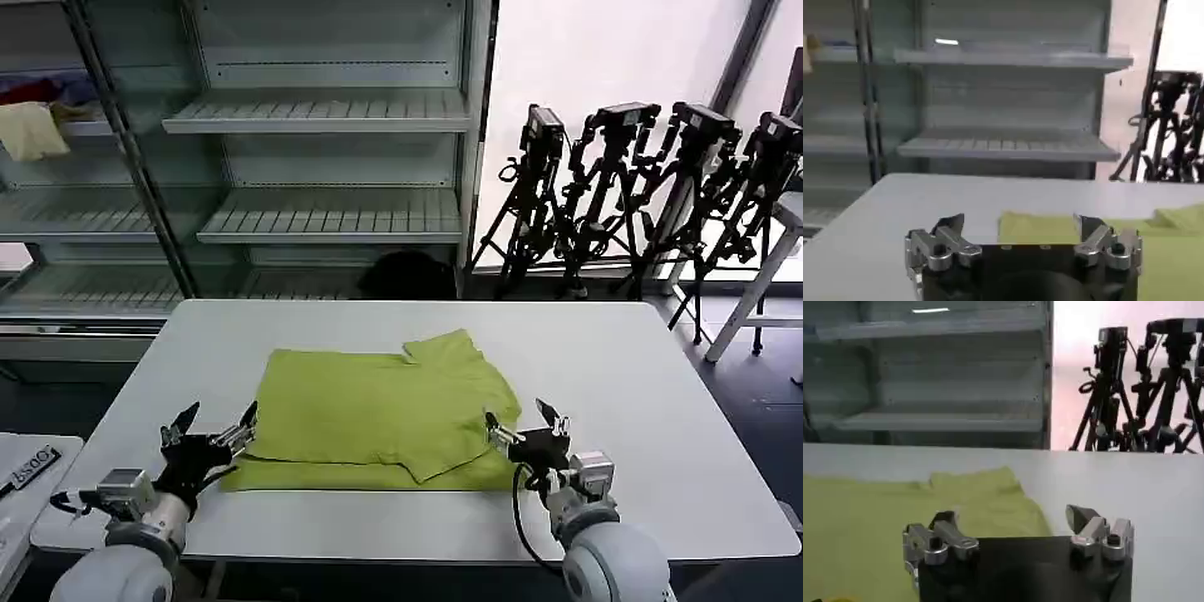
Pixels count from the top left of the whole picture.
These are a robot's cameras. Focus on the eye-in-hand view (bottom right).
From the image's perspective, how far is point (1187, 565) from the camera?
0.895 ft

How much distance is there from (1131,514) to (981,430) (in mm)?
789

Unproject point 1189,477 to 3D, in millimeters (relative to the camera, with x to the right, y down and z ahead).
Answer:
(319, 44, 452)

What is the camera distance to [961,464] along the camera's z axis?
54.4cm

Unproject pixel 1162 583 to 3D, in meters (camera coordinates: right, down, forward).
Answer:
(0.155, 0.128, 0.255)

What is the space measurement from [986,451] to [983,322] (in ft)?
1.843

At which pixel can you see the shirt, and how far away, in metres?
(866, 522), 0.373 metres

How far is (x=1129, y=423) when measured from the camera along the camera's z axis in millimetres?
1090

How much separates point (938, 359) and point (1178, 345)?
3.476 ft

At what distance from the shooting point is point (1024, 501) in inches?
15.69

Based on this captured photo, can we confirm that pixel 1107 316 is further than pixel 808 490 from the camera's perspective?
Yes

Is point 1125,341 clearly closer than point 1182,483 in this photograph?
No

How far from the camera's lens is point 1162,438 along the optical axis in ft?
3.636

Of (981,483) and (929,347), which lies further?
(929,347)

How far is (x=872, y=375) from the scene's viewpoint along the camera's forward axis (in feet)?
4.731

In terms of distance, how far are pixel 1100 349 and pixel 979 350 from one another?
0.575 metres

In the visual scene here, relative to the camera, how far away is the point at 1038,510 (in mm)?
376

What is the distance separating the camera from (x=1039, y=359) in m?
1.296
